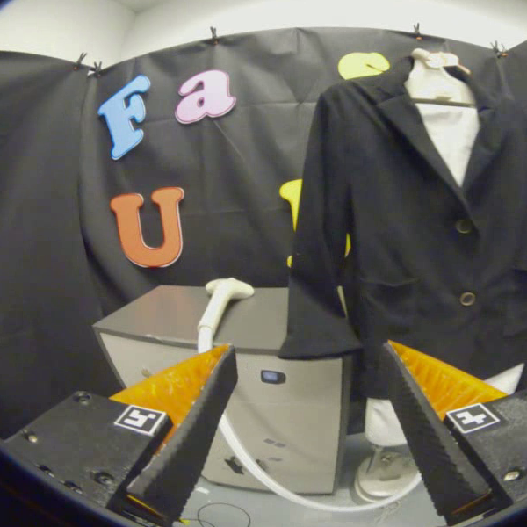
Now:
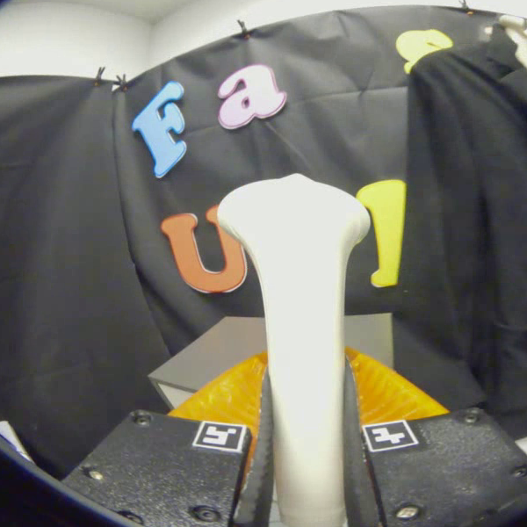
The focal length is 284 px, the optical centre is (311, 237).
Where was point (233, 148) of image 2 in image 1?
[183, 140]
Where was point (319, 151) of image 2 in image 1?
[254, 150]
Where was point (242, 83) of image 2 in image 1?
[201, 84]
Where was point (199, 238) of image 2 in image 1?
[143, 216]
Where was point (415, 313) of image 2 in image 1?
[300, 272]
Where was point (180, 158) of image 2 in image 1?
[136, 144]
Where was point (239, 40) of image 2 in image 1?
[207, 45]
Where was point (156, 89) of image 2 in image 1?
[126, 80]
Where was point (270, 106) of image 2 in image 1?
[221, 108]
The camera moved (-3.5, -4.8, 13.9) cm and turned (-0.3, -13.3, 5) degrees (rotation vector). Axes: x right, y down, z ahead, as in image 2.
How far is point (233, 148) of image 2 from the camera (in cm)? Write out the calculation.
In image 1: (183, 140)
Lens distortion: too large to triangulate
Depth ≈ 73.2 cm
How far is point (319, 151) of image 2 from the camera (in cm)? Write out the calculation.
In image 1: (254, 150)
Lens distortion: too large to triangulate
Depth ≈ 71.0 cm
